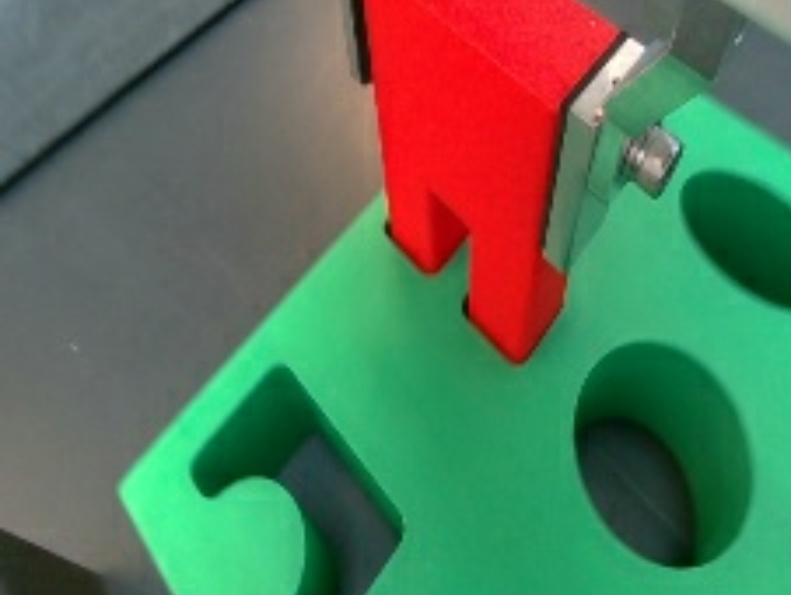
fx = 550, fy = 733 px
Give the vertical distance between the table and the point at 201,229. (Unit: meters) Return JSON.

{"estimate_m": 0.000}

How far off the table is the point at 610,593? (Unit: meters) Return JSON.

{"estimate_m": 0.050}

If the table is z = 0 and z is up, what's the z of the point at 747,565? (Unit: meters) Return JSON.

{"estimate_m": 0.050}

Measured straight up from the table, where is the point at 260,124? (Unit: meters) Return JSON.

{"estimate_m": 0.000}

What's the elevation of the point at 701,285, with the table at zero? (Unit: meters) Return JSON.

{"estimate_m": 0.050}

